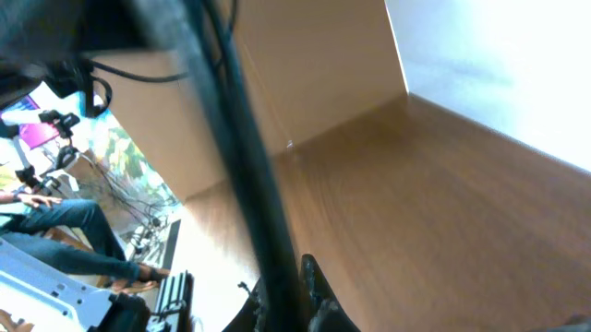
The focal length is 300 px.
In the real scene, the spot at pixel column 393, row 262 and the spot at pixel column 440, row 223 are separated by 111 millimetres, point to point.
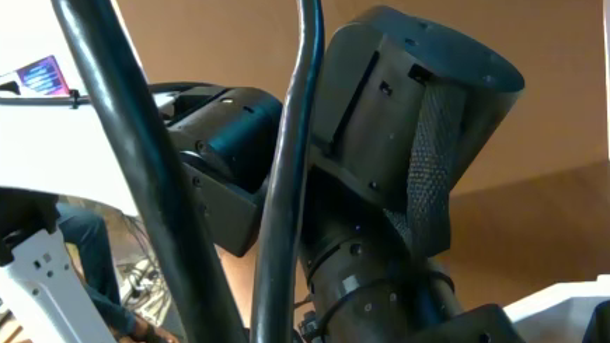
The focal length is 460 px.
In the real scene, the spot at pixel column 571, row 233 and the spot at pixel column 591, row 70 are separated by 322 millimetres, point to point.
